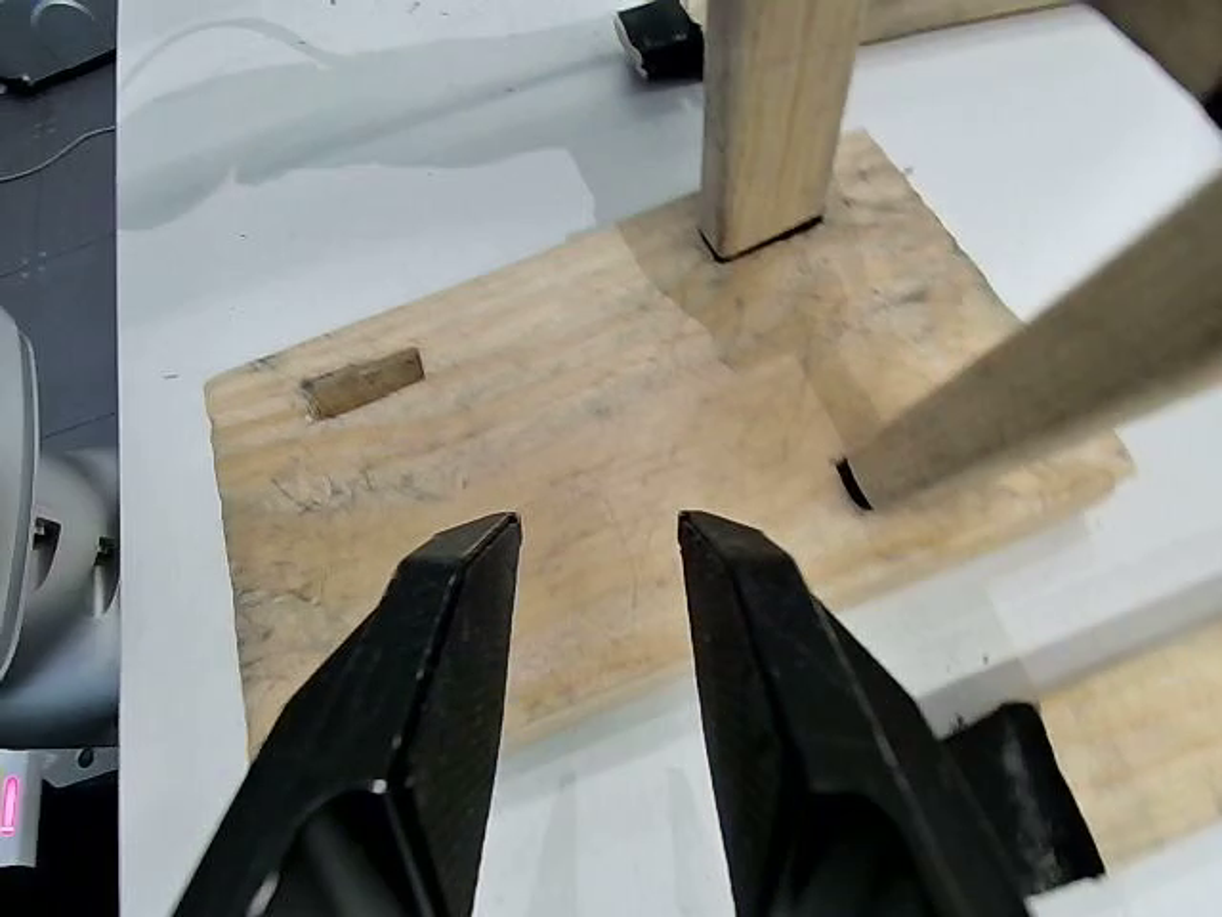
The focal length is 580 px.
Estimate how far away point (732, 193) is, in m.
0.18
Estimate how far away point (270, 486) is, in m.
0.19
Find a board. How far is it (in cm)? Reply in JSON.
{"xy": [621, 381], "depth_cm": 19.2}
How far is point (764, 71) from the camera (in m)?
0.15
